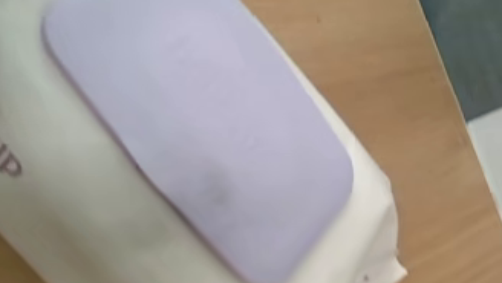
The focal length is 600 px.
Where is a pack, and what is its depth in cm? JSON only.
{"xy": [117, 276], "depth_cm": 18.1}
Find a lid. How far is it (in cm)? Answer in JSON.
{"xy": [201, 107], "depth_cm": 19.1}
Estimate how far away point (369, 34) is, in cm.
34.6
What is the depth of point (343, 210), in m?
0.217
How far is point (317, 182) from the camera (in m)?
0.210
